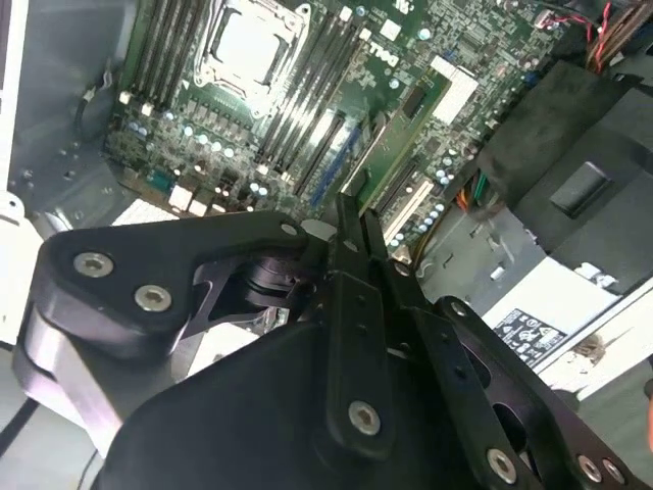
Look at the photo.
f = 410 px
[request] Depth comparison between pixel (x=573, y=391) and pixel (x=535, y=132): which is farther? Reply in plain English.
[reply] Pixel (x=573, y=391) lies farther out.
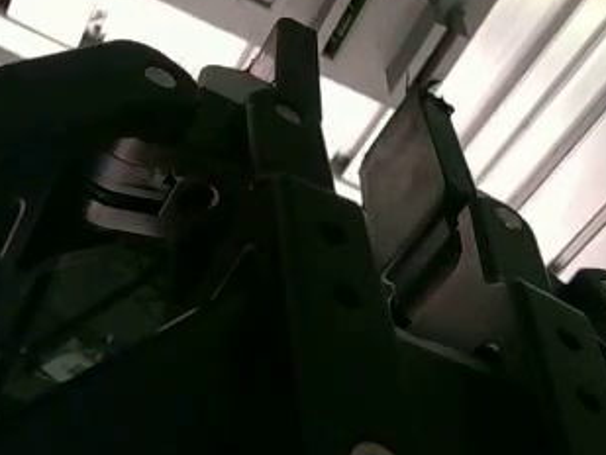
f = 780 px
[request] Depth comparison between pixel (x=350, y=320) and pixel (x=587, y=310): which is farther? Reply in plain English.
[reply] Pixel (x=587, y=310) lies farther out.
